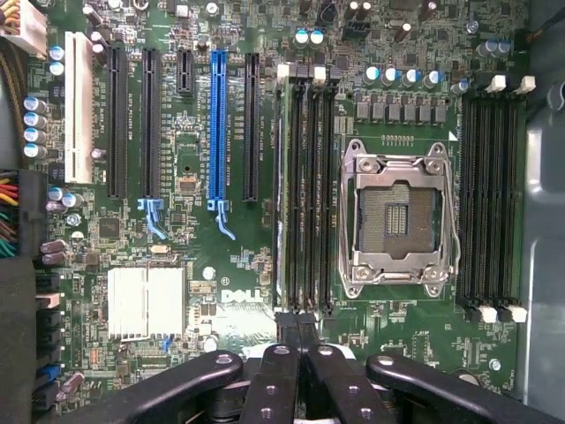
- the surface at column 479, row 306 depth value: 226 millimetres.
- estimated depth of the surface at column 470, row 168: 231 millimetres.
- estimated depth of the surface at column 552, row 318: 218 millimetres.
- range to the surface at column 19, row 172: 189 millimetres.
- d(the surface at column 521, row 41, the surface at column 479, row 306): 182 millimetres.
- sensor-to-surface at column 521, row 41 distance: 235 millimetres.
